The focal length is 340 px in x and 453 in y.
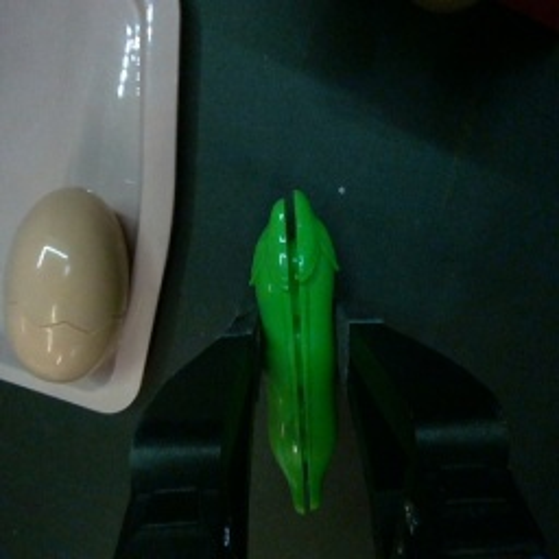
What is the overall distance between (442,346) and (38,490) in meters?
0.24

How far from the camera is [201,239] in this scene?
16.5cm

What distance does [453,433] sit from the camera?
0.07m

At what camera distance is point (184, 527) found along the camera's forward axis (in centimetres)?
6.5

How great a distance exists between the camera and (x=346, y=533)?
0.18m

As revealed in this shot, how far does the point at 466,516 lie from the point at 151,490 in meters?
0.06

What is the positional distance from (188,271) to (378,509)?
0.11m

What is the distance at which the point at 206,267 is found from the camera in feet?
0.55

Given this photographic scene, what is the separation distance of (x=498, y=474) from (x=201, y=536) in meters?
0.06

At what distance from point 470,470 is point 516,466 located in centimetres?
11.7

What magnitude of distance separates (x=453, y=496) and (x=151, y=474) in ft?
0.20

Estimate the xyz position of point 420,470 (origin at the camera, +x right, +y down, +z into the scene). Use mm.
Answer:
(29, 30, 71)

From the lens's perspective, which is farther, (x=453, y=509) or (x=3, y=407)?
(x=3, y=407)

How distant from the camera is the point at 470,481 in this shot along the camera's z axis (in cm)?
6.9

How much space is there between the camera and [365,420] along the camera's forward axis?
0.369 ft

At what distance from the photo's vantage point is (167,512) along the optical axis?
0.221 ft

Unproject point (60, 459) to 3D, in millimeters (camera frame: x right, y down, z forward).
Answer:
(-131, 81, 201)

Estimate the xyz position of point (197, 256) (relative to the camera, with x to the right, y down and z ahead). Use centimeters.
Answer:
(-4.1, -0.8, 16.6)

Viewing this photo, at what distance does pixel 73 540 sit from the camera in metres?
0.21
